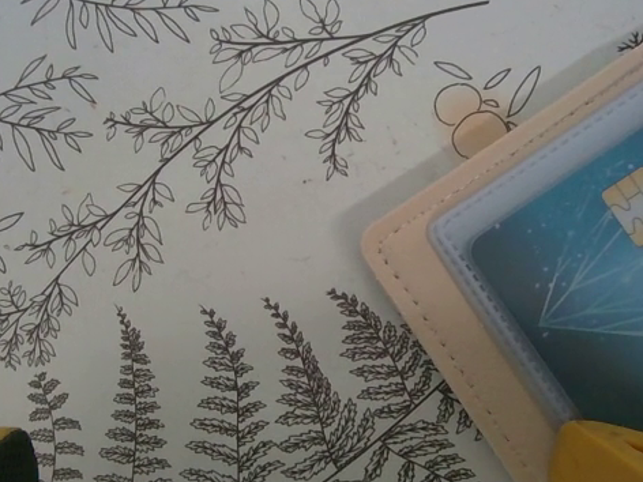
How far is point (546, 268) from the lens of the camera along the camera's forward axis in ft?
0.311

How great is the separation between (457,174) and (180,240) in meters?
0.055

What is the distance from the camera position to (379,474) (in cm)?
10.4

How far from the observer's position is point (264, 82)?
0.106 m

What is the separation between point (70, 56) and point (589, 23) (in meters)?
0.102

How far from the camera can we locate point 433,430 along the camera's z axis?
0.103 m

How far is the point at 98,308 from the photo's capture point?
4.22 inches

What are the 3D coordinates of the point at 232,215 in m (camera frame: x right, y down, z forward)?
(-0.018, -0.005, 0.106)

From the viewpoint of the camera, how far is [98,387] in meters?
0.107

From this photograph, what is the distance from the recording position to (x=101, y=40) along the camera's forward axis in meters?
0.108

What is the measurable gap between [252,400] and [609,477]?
2.40 inches

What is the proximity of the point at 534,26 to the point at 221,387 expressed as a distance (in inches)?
3.60

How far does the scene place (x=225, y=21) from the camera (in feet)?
0.350

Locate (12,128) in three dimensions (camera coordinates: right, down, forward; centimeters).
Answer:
(-6.5, -2.4, 10.9)

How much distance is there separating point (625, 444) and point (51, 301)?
10.7cm

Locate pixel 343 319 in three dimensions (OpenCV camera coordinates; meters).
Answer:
(0.004, 0.015, 0.104)

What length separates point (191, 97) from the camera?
4.21 inches

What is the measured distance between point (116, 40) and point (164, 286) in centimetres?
5.2
